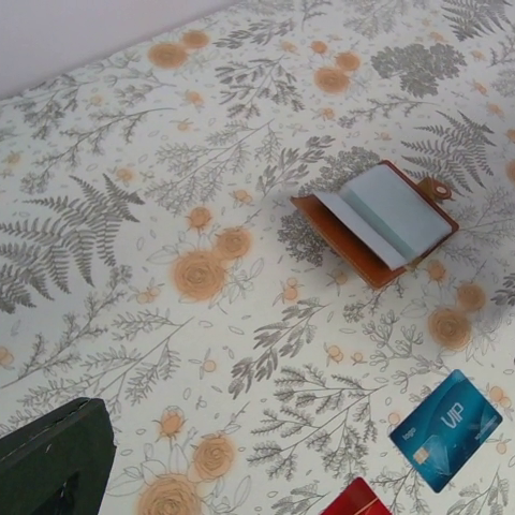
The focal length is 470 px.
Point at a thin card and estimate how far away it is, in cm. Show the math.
Pixel: (440, 435)
Opposite edges: (420, 403), (471, 455)
Apparent size = √((471 - 420)² + (455 - 403)²) = 73 px
Physical size ≈ 5.4 cm
Distance = focal length · physical size / apparent size = 470 · 5.4 / 73 = 34.8 cm
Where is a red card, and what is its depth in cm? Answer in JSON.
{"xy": [357, 494], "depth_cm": 33.1}
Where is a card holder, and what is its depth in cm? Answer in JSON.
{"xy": [348, 246], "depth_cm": 36.7}
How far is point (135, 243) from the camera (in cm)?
39.2
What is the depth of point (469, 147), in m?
0.516
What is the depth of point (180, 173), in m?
0.432
